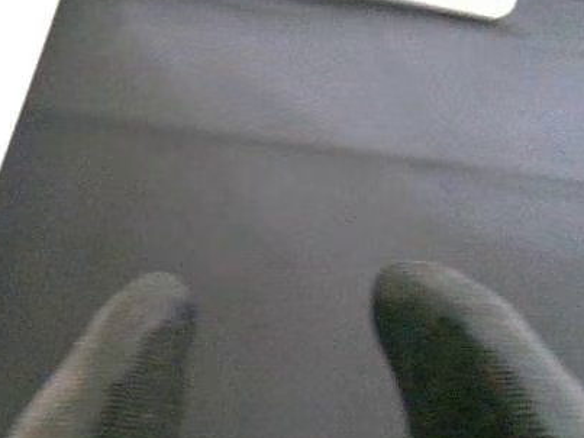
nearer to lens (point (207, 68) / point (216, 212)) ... Point (216, 212).
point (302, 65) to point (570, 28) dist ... 34 cm.
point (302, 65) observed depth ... 39 cm.
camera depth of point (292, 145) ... 32 cm.
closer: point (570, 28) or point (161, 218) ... Point (161, 218).
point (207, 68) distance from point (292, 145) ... 8 cm.
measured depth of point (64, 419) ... 6 cm.
